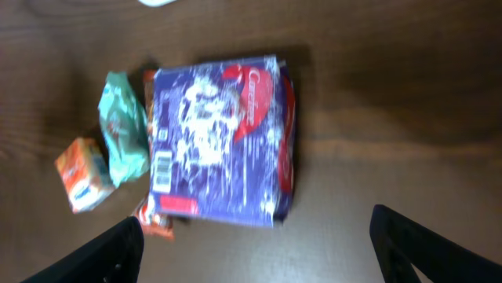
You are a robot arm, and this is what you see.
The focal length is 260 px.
Which object is closer to the gripper's fingertips in 3D space, the orange Kleenex pack at (81, 165) or the green packet at (122, 115)? Format: JSON
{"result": "green packet"}
which way does the green packet at (122, 115) need to move to get to the purple box at (223, 123)? left or right? Format: JSON
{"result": "right"}
In camera depth, does carrying the purple box at (223, 123) to the orange Kleenex pack at (81, 165) take it farther from the lens or closer to the lens? Format: JSON
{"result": "farther"}
